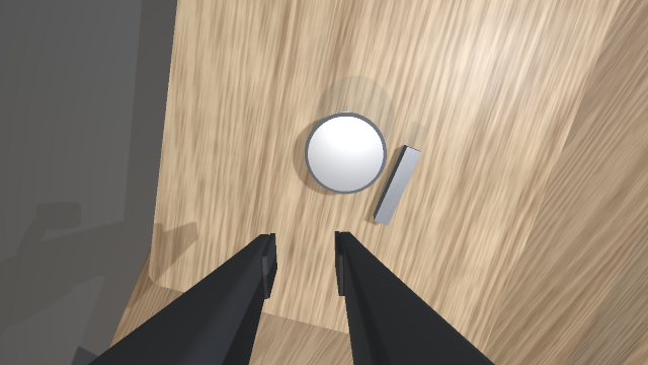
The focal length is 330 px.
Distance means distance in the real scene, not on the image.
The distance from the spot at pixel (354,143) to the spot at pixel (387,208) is 81 mm.
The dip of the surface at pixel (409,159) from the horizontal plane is 1 deg.
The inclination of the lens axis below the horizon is 77 deg.
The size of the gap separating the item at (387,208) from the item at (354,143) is 15 mm.
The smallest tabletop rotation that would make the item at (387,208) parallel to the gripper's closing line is 67 deg.
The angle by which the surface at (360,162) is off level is 0 deg.
